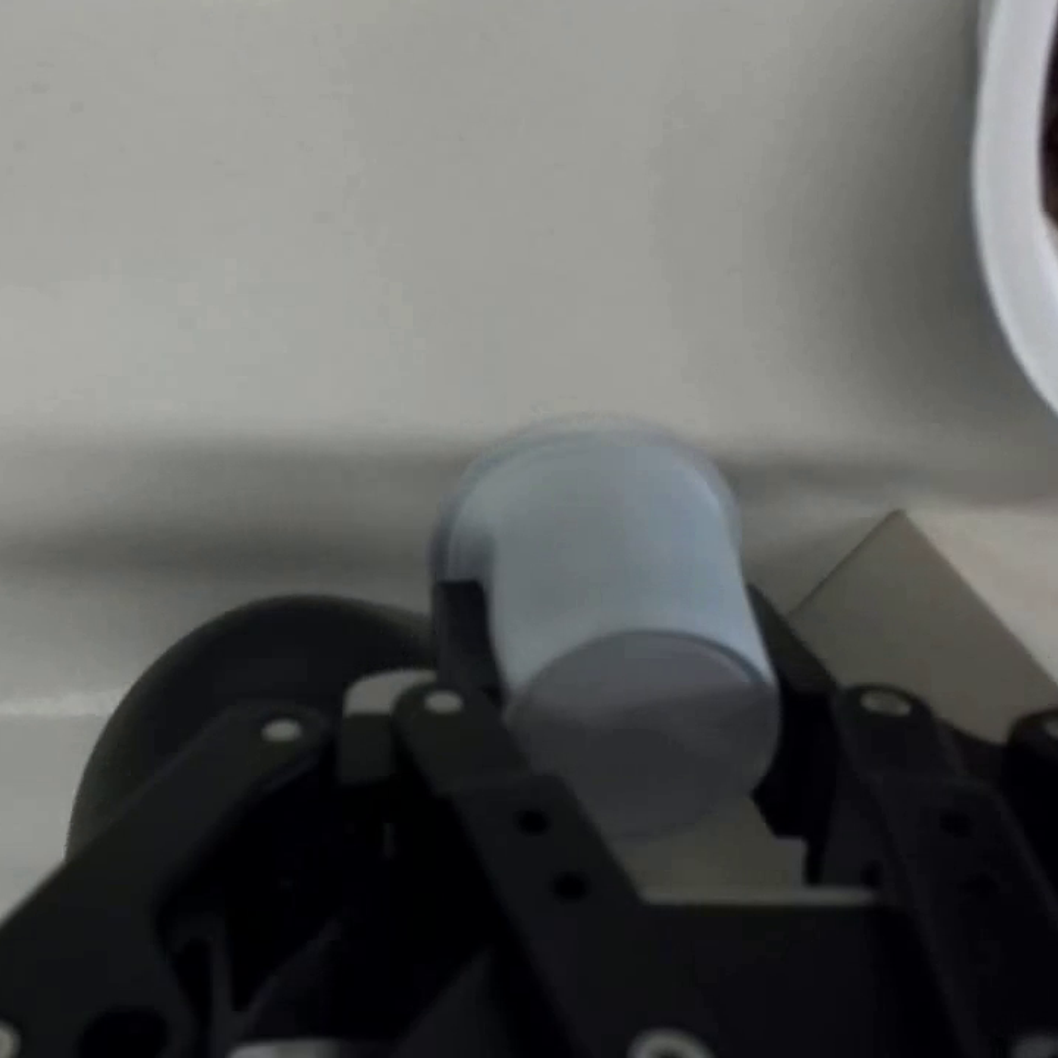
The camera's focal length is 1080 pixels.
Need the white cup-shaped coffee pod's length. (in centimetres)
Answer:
Looks like 6.6 centimetres.
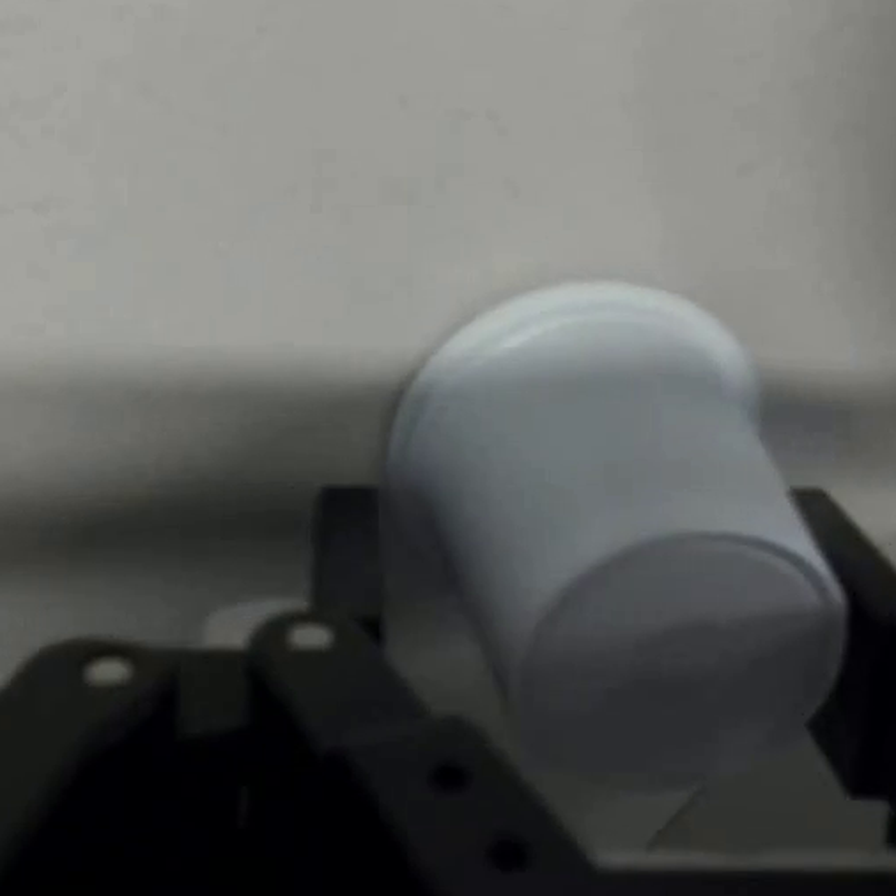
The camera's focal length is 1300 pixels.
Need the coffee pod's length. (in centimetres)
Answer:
Looks like 6.1 centimetres.
